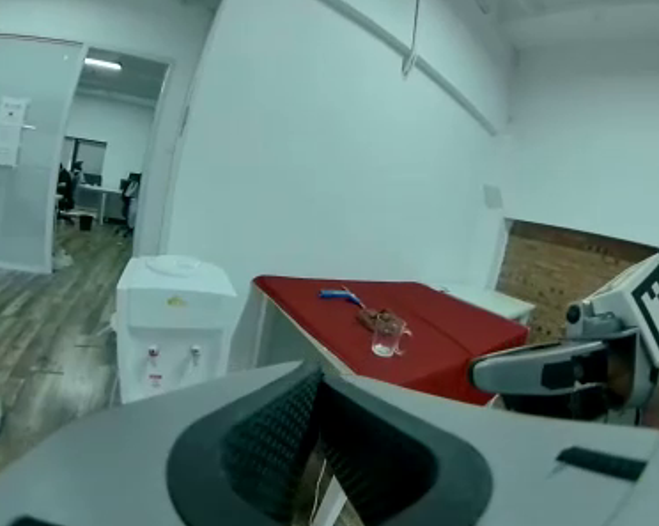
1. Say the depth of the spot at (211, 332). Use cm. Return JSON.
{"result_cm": 66.3}
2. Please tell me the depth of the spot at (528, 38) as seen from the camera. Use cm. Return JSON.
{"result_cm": 164.0}
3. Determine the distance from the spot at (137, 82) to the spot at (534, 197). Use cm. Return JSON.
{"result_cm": 571.9}
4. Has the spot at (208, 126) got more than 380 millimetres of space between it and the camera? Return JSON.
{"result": true}
